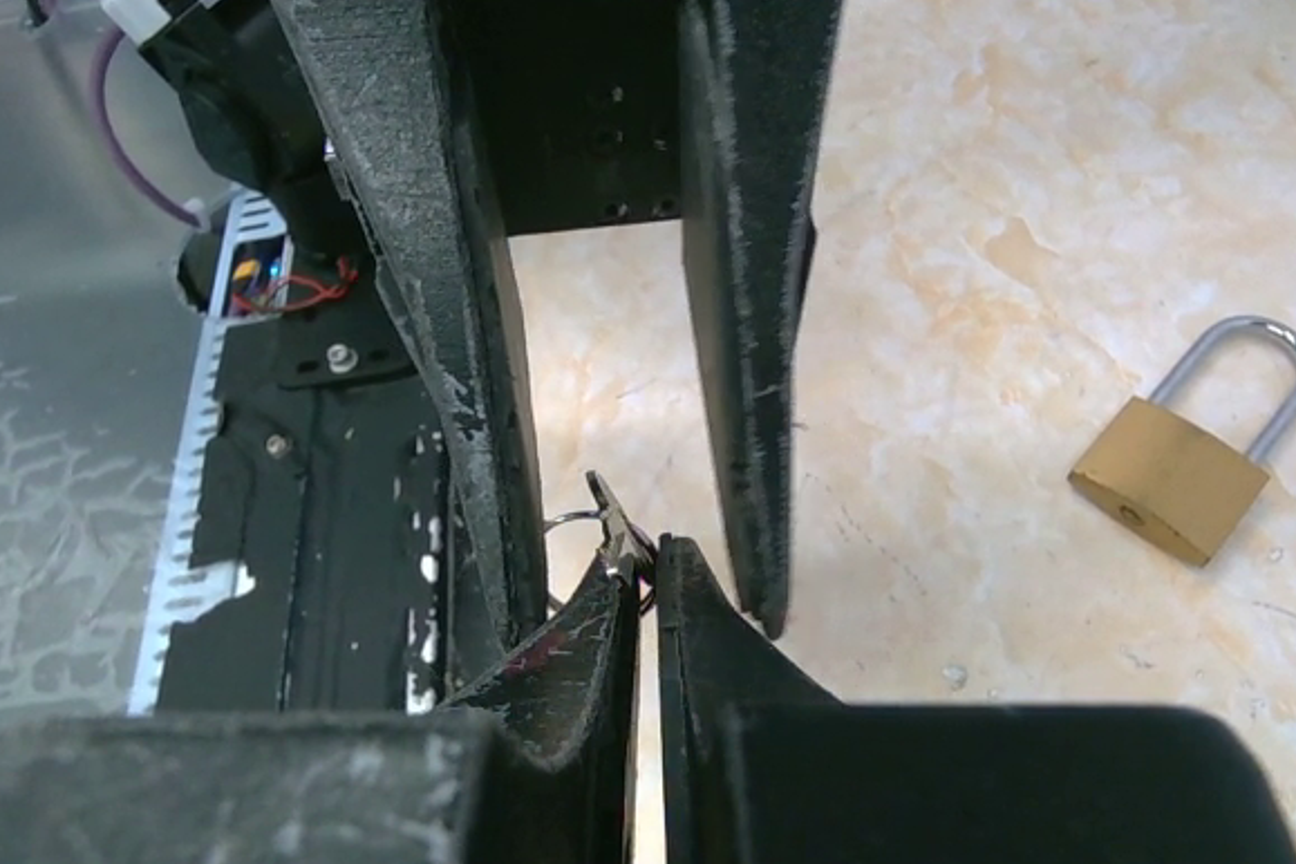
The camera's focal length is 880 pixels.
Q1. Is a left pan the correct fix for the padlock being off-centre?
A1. No

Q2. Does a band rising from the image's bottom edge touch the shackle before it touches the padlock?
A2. No

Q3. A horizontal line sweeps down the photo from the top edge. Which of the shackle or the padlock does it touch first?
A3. The shackle

